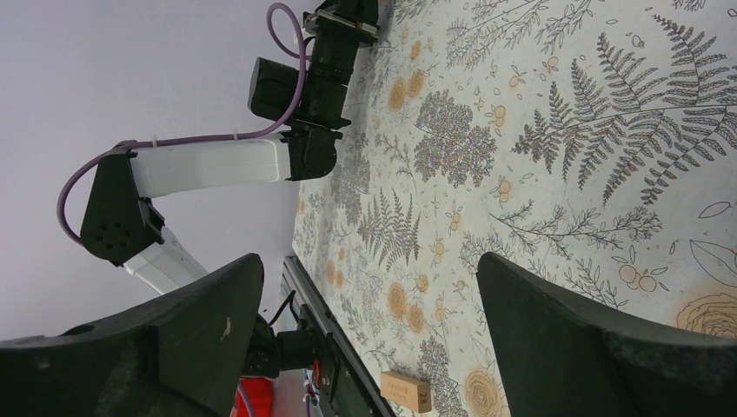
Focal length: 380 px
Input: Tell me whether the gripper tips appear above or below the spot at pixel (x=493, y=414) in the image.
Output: above
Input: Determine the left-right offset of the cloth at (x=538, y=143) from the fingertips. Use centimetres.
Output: 11.5 cm to the right
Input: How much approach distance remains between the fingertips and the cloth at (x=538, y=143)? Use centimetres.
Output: ~12.1 cm
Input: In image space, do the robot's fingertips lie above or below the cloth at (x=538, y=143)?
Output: below
